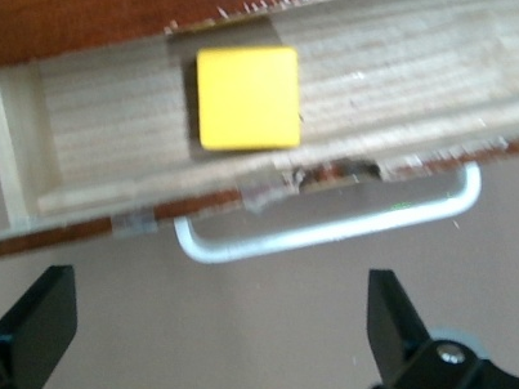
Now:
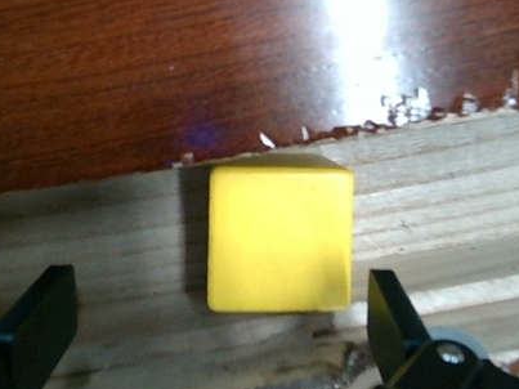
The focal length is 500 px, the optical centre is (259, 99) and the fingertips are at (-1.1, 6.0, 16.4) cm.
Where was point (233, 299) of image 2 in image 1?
[218, 138]
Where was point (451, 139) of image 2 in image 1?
[384, 36]
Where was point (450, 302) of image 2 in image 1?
[375, 142]
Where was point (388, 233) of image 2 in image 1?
[340, 110]
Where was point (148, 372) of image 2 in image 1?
[163, 192]
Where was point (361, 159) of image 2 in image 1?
[316, 54]
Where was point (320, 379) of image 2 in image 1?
[275, 182]
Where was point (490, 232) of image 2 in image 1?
[420, 108]
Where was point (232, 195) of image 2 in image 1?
[213, 68]
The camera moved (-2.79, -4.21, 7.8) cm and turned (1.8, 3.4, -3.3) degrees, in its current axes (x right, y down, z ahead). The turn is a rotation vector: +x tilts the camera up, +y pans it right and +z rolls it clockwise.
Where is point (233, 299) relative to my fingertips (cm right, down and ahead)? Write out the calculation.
Match in image 1: (218, 138)
Lens distortion: small
Without the rotation = (218, 138) rotated by (-1.8, -3.4, 3.3) degrees = (185, 151)
Parallax in y = 151 - 299 = -148 px
Pixels from centre = 151 - 99 = 52 px
Depth = (focal length · move down - pixels from centre · move ahead) / parallax = (500 · (-4.21) - 52 · 7.8) / (-148) = (-2105 - 405.6) / (-148) = -2510.6 / (-148) = 17.0 cm
Right of the camera = (x - centre x) · depth / focal length = (233 - 259) · 17.0 / 500 = -0.9 cm
Down from the camera = (y - centre y) · depth / focal length = (299 - 99) · 17.0 / 500 = 6.8 cm
From the fingertips = (right, down, depth) - fingertips = (-0.9, 6.8, 17.0) - (-1.1, 6.0, 16.4) = (0.2, 0.8, 0.6) cm
Between the fingers? maybe
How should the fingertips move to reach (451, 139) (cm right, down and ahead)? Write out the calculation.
Match in image 1: (384, 36)
Lens distortion: small
Without the rotation = (384, 36) rotated by (-1.8, -3.4, 3.3) degrees = (355, 59)
Parallax in x = 355 - 451 = -96 px
Pixels from centre = 355 - 259 = 96 px
Depth = (focal length · move right - pixels from centre · move ahead) / parallax = (500 · (-2.79) - 96 · 7.8) / (-96) = (-1395 - 748.8) / (-96) = -2143.8 / (-96) = 22.3 cm
Right of the camera = (x - centre x) · depth / focal length = (451 - 259) · 22.3 / 500 = 8.6 cm
Down from the camera = (y - centre y) · depth / focal length = (139 - 99) · 22.3 / 500 = 1.8 cm
From the fingertips = (right, down, depth) - fingertips = (8.6, 1.8, 22.3) - (-1.1, 6.0, 16.4) = (9.7, -4.2, 5.9) cm
Between the fingers? no
